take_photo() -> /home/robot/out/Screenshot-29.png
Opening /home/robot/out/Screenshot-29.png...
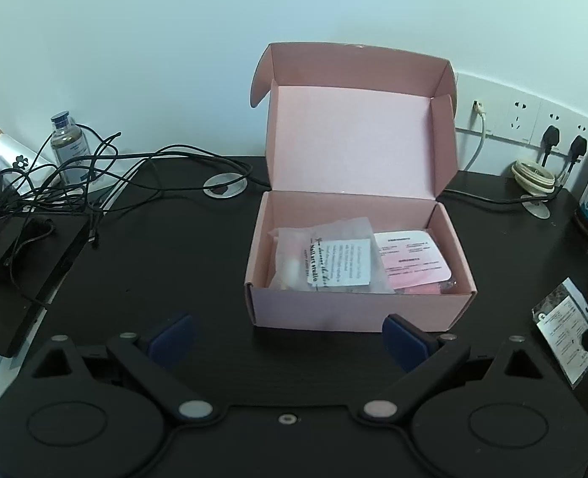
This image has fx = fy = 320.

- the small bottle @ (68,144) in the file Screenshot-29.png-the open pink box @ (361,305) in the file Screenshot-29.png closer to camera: The open pink box
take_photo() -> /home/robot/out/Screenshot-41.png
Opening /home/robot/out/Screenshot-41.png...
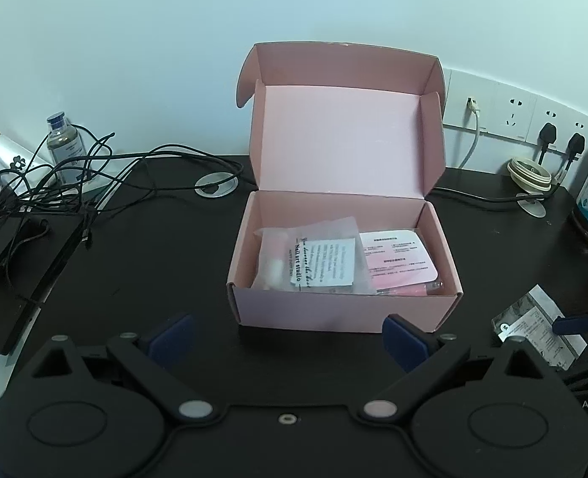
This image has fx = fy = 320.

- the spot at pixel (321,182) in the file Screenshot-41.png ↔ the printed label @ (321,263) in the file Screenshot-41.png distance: 9 cm
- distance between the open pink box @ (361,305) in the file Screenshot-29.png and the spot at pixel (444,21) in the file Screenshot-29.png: 40 cm
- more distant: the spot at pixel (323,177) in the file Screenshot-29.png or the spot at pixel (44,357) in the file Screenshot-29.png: The spot at pixel (323,177) in the file Screenshot-29.png
